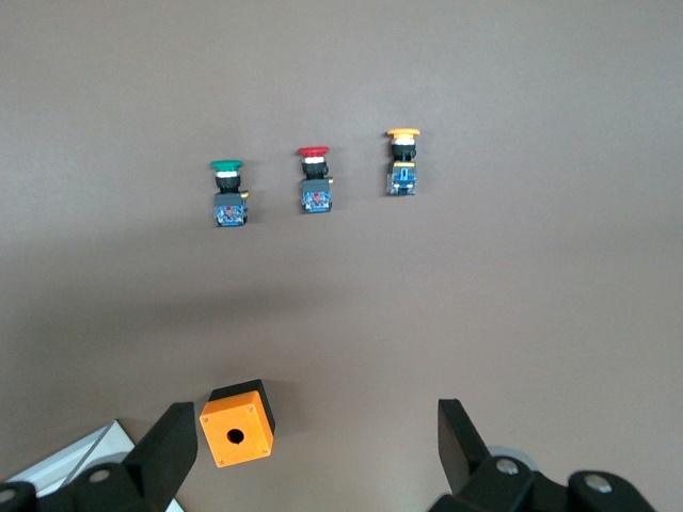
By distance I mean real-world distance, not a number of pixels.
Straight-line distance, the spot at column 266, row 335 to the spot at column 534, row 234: 38.1cm.
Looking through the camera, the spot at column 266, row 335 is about 55.6cm away.
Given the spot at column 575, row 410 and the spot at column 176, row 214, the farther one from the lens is the spot at column 575, row 410.
